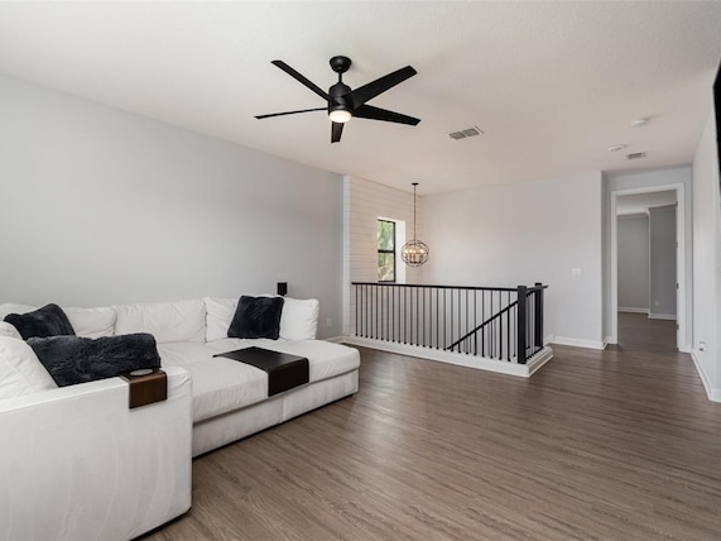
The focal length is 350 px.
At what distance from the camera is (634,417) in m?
3.01

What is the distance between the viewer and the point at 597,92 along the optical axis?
3048 mm

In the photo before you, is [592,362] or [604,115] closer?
[604,115]

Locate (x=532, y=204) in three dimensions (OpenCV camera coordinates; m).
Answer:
(3.03, -1.17, 6.24)

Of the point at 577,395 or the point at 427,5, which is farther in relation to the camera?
the point at 577,395

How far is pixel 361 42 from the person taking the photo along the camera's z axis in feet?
7.81

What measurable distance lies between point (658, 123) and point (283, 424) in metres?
4.74

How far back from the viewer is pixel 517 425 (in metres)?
2.86

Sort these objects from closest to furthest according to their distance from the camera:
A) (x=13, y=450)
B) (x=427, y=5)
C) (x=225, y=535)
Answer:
(x=13, y=450)
(x=225, y=535)
(x=427, y=5)

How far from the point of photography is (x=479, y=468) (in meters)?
2.26

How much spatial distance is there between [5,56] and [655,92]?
17.1ft

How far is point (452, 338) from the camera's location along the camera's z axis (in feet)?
23.4

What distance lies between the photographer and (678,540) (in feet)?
5.45

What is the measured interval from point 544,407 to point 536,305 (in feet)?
6.64

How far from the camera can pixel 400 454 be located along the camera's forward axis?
2419mm

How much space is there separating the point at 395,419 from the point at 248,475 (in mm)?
1271

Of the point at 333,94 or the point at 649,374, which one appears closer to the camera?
the point at 333,94

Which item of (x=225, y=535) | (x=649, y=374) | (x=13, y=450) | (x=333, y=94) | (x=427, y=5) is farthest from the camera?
(x=649, y=374)

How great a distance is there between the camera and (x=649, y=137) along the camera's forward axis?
13.4ft

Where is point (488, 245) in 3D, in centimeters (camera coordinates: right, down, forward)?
(245, -47, 678)

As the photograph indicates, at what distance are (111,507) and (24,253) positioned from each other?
2.52 m

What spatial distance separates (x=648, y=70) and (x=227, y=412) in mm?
4051

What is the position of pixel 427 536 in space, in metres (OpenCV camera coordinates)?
(0.32, 1.27, 1.69)
